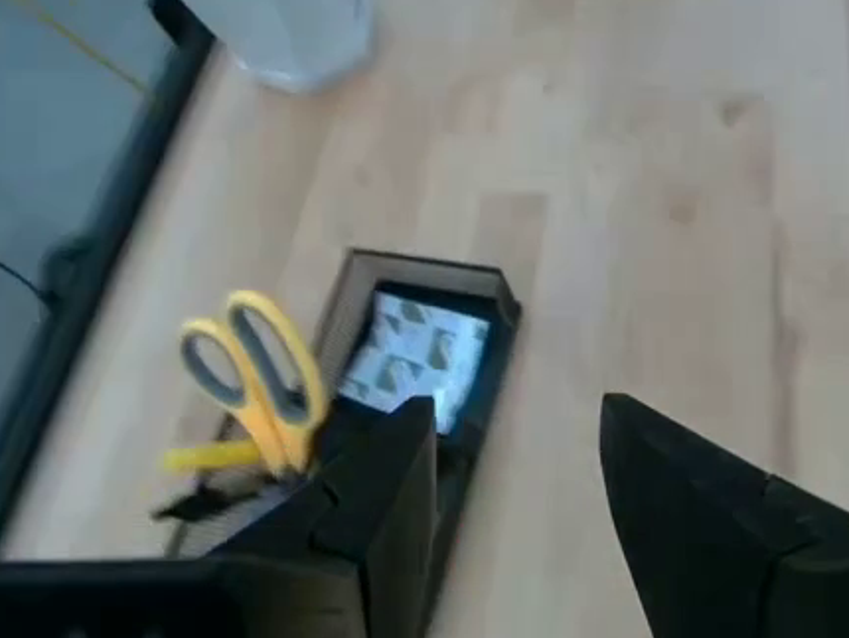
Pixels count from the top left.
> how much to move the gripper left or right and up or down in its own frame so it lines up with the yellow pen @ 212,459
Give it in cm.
left 12.7 cm; down 11.9 cm
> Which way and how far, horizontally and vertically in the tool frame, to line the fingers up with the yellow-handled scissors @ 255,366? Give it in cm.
left 10.1 cm; down 7.1 cm
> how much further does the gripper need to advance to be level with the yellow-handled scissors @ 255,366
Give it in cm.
16.9 cm
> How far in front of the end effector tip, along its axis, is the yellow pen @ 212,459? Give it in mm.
166 mm
